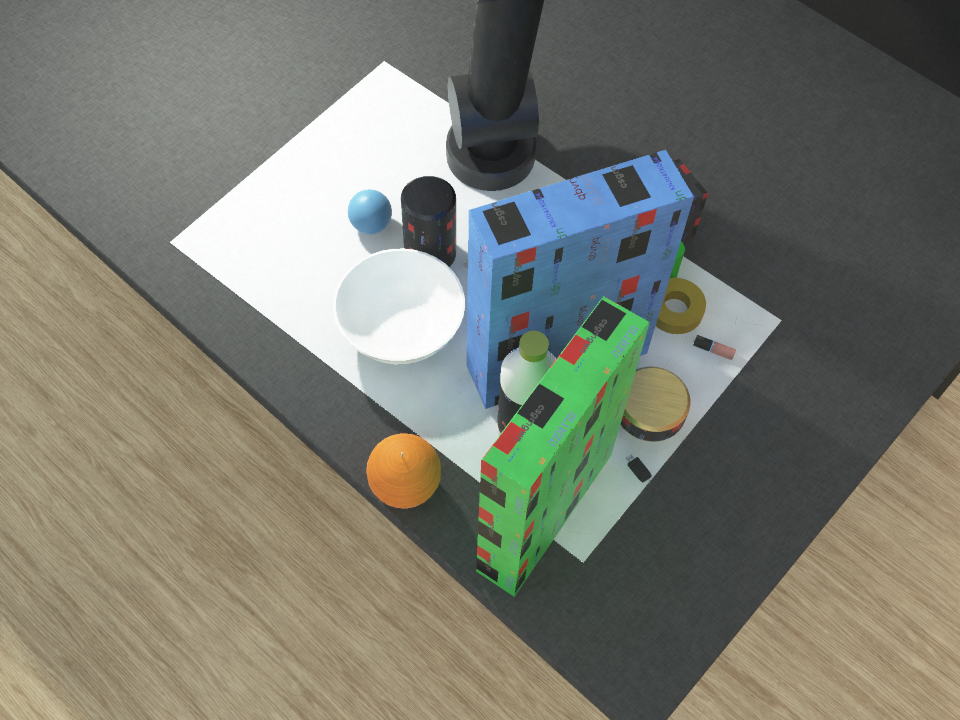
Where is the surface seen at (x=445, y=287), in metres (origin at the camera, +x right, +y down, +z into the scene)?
(-0.042, -0.089, 1.387)

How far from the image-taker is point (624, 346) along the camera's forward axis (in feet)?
3.41

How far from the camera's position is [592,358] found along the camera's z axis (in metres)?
1.03

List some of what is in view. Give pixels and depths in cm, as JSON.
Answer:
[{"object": "plug", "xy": [638, 468], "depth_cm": 130.1}, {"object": "box", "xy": [556, 445], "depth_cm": 98.9}]

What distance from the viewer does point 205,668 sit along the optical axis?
1.81 meters

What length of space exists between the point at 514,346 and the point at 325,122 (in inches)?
20.02

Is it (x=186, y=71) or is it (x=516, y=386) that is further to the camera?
(x=186, y=71)

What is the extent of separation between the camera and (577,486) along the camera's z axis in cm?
120.7

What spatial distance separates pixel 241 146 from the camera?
1.53 meters

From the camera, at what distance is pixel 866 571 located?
1903 millimetres

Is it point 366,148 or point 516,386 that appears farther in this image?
point 366,148

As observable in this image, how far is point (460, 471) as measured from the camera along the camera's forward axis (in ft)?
4.28

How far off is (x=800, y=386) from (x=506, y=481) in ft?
1.74

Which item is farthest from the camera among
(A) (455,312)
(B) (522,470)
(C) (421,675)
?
(C) (421,675)

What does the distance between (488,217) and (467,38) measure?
24.90 inches

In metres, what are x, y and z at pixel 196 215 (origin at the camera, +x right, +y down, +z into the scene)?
(-0.368, -0.188, 1.472)

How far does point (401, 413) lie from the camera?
52.62 inches

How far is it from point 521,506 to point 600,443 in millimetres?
204
